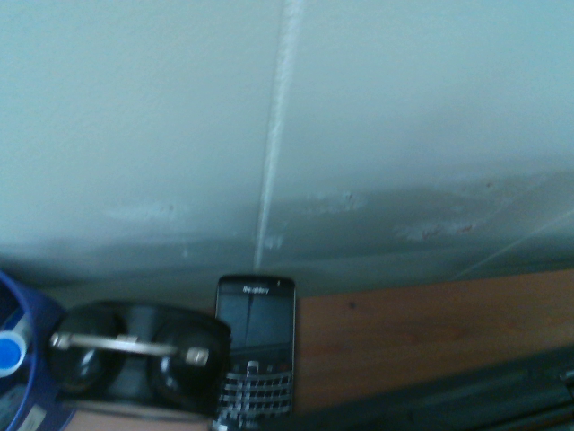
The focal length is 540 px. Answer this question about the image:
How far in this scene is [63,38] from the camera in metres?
0.160

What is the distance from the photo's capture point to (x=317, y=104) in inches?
8.33

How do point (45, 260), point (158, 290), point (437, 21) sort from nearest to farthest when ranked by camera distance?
point (437, 21) → point (45, 260) → point (158, 290)

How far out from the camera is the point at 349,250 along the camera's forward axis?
41.8cm

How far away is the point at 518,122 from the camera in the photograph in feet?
0.826

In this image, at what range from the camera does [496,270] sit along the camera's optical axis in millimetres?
565

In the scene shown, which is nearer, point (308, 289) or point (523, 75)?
point (523, 75)

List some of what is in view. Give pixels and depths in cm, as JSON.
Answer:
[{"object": "phone", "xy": [256, 355], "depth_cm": 37.8}]

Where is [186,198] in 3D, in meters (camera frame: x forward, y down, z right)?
(0.281, -0.006, -0.053)

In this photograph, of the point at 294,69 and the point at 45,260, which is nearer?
the point at 294,69

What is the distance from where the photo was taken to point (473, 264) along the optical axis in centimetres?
52.2

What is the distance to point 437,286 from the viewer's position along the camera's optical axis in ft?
1.389

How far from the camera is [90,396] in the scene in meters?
0.307

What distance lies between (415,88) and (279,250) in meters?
0.207

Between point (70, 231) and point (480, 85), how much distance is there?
22.4 centimetres

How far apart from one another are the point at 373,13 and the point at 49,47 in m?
0.098

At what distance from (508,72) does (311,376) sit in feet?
0.848

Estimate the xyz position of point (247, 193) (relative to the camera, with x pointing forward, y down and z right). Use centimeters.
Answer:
(28.5, -0.9, -2.2)
